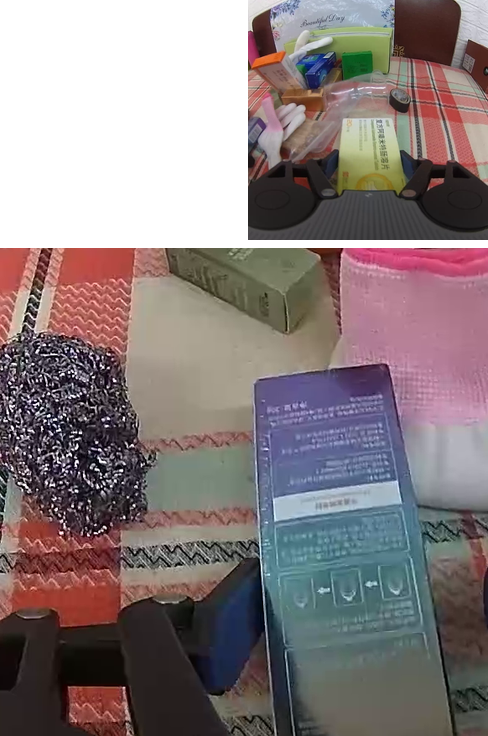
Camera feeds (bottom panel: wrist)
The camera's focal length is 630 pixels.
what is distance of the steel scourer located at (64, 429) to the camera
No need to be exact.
It's about 15 centimeters away.

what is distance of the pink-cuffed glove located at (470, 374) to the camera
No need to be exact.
It's about 17 centimeters away.

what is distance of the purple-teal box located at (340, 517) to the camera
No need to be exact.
It's about 14 centimeters away.

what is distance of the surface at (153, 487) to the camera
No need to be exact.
It's about 19 centimeters away.

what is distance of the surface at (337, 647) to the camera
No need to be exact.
It's about 13 centimeters away.

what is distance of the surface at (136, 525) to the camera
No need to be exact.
It's about 18 centimeters away.

